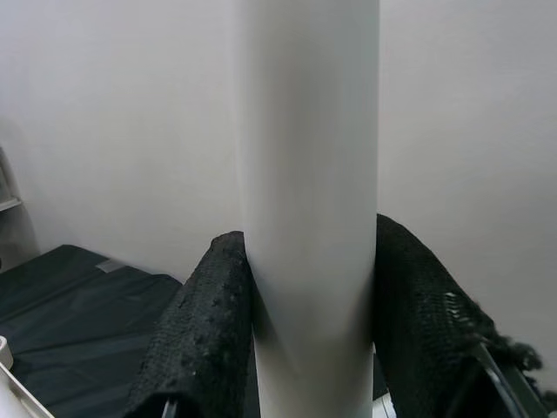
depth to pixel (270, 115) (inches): 2.5
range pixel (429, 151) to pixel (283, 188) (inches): 14.5
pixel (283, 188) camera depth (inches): 2.6
